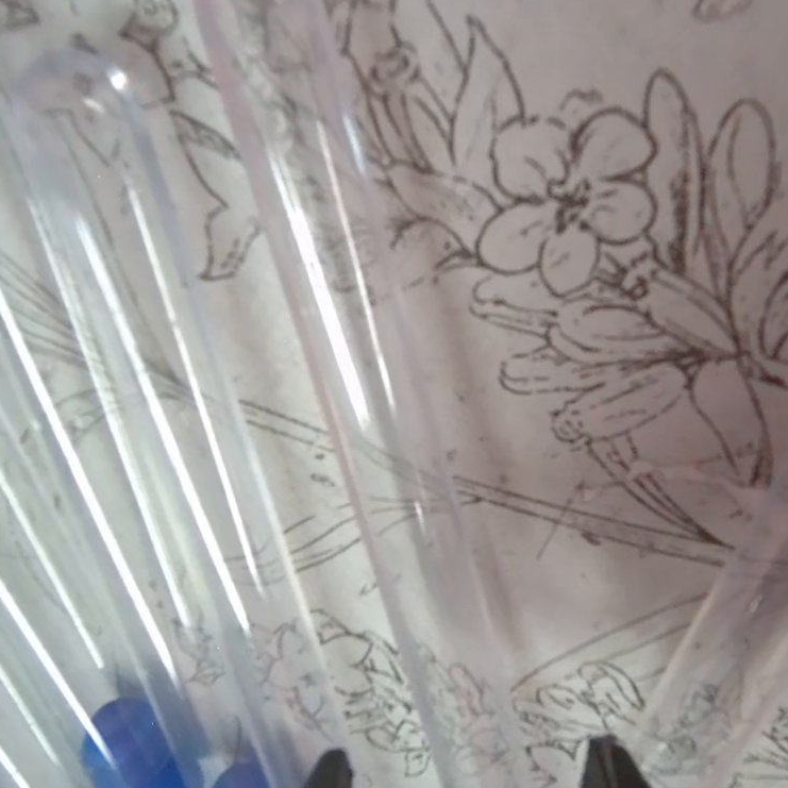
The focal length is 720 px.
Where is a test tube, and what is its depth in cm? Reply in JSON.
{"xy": [271, 45], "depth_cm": 8.4}
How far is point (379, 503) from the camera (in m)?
0.109
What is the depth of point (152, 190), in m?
0.093
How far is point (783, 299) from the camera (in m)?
0.089
